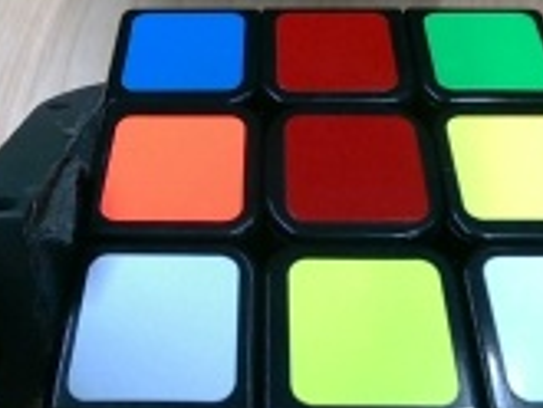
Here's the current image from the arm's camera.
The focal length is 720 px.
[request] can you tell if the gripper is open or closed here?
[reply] No, only a dark part at the left edge is in view, so I can't tell whether it's open or closed.
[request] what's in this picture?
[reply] A close-up of a scrambled puzzle cube with coloured squares on black, with a dark object at its left and a pale wood-look surface behind.
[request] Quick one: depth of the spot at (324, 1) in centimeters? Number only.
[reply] 20.9
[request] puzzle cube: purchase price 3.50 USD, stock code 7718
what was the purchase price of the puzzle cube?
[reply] The purchase price was 3.50 USD.
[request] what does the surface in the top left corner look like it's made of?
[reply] Light wood or wood-look laminate
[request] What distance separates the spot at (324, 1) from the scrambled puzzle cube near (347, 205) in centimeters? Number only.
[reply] 14.3
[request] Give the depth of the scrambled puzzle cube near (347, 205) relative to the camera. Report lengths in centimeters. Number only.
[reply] 8.0
